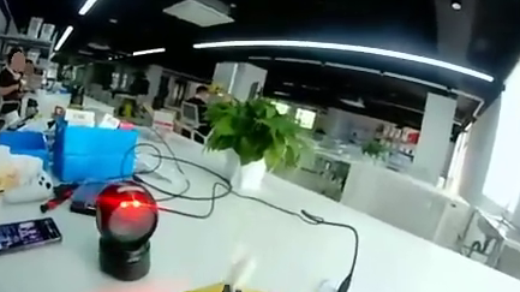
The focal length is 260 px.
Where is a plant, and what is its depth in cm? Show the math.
Pixel: (249, 126)
Opposite edges: (210, 133), (300, 133)
Apparent size = 300 - 210 = 90 px
True size: about 29.1 cm
Distance from the camera = focal length * true size / apparent size = 260 * 29.1 / 90 = 84.1 cm
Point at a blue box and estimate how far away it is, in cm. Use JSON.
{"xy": [28, 143], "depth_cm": 60.2}
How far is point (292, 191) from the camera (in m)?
0.982
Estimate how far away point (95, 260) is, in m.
0.327
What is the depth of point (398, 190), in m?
0.912
